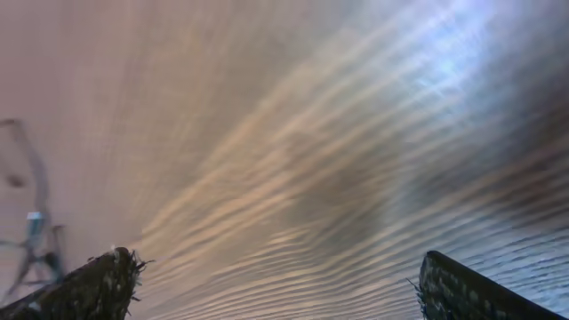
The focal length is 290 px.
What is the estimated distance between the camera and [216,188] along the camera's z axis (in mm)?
201

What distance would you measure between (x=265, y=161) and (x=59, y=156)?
367 millimetres

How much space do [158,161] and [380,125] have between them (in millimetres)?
184

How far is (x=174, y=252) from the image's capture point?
10.30 inches

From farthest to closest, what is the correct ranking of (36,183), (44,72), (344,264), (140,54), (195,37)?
(36,183) → (44,72) → (140,54) → (195,37) → (344,264)

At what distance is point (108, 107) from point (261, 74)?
0.617 ft

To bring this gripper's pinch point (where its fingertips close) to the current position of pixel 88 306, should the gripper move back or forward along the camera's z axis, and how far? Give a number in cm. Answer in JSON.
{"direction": "back", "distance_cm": 2.3}

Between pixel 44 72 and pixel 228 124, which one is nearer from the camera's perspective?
pixel 228 124

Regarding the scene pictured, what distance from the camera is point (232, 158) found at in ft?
0.60

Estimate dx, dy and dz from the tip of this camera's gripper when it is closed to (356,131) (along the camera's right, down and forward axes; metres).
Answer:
(0.034, -0.047, 0.035)

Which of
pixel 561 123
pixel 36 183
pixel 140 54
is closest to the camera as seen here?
pixel 561 123

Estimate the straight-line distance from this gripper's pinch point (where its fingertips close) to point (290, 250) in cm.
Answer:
8.2

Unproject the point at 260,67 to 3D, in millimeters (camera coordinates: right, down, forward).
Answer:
(-11, -48, 152)

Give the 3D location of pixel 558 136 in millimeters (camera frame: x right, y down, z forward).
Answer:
(88, -7, 91)

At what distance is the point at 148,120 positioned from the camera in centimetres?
23.0

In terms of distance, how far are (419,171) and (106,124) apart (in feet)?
0.92

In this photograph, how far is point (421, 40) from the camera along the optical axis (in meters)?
0.11

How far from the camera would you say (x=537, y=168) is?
0.10m

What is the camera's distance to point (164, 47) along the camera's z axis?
0.20m

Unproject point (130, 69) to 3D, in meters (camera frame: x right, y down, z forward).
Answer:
(-0.121, -0.071, 0.228)

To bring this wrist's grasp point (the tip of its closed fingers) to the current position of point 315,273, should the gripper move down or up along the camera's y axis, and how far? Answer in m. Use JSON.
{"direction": "down", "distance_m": 0.032}

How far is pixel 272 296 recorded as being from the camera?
19.6cm

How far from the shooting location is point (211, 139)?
0.19 meters

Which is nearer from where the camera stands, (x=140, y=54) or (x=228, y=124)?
(x=228, y=124)

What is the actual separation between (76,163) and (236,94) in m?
0.30

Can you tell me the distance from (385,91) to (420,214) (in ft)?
0.18
